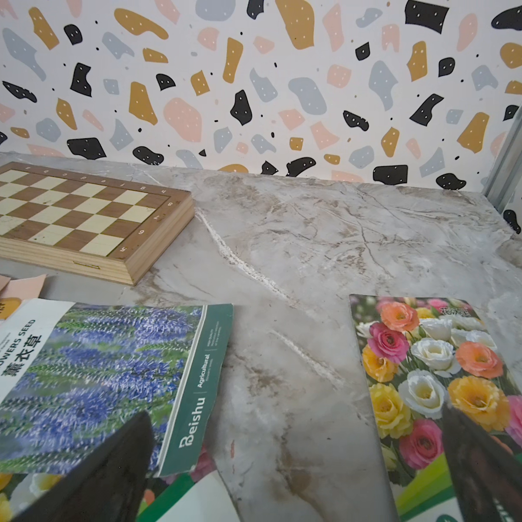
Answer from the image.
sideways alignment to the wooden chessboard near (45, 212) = left: 0.253 metres
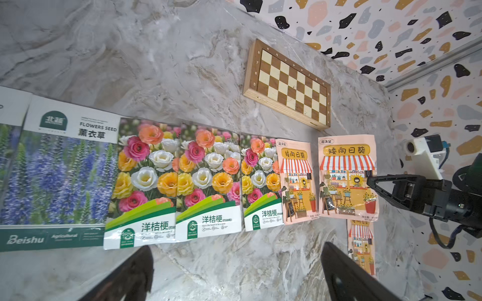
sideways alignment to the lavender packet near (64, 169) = left: 0.221 metres
